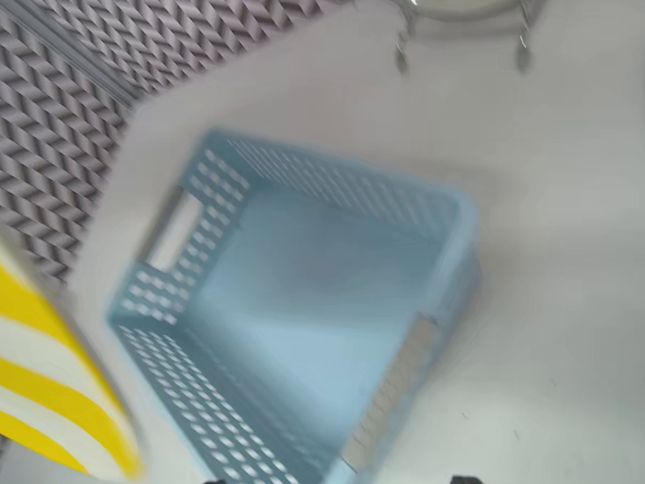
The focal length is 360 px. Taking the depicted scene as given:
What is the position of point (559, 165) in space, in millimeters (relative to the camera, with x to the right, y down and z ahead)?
(162, -48, 263)

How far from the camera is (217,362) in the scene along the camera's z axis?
0.337 meters

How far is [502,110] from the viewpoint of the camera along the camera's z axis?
0.301 metres

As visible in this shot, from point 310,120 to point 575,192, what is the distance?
0.260 m

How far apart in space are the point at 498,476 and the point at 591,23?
308 mm

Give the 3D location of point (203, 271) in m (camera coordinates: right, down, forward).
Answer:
(-0.133, 0.032, 0.397)

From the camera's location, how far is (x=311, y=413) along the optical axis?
272 mm

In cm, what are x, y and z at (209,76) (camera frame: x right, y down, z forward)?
(-18.1, -24.2, 59.2)

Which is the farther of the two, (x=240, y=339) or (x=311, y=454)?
(x=240, y=339)

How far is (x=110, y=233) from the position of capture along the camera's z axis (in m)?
0.571

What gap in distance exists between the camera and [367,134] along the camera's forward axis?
361 mm

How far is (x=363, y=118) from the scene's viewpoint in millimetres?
372

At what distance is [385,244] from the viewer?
30.1 centimetres

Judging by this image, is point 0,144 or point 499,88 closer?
point 499,88

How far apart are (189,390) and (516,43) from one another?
1.230 feet

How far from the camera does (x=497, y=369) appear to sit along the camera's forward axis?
0.228m

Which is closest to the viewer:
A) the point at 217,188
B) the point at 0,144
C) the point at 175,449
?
the point at 175,449

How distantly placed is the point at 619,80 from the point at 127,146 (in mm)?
691

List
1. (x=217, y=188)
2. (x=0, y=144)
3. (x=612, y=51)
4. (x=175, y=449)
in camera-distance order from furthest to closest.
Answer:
(x=0, y=144), (x=217, y=188), (x=175, y=449), (x=612, y=51)

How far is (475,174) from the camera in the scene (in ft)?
0.952

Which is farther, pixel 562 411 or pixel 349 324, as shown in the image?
pixel 349 324

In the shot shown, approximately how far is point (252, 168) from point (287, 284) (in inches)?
5.11

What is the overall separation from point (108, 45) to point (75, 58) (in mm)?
78
